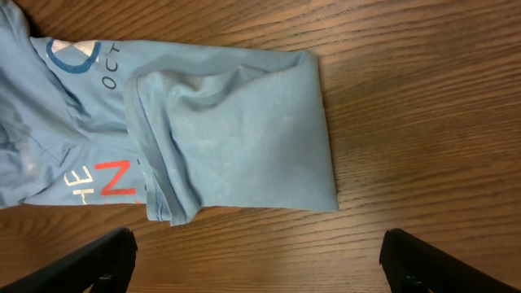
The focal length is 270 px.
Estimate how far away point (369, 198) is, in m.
0.253
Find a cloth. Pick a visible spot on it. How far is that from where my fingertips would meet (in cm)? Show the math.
Where the fingertips would meet: pixel (257, 242), depth ≈ 9.5 cm
Cloth: pixel (176, 126), depth ≈ 24.4 cm
Forward = object depth - fingertip depth = 24.4 - 9.5 = 14.9 cm
Right of the fingertips ≈ -7.5 cm
Down from the fingertips ≈ -5.2 cm
Distance = √(forward² + right² + down²) = √(14.9² + (-7.5)² + (-5.2)²) = 17.5 cm
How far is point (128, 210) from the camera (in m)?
0.340
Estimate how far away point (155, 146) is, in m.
0.254
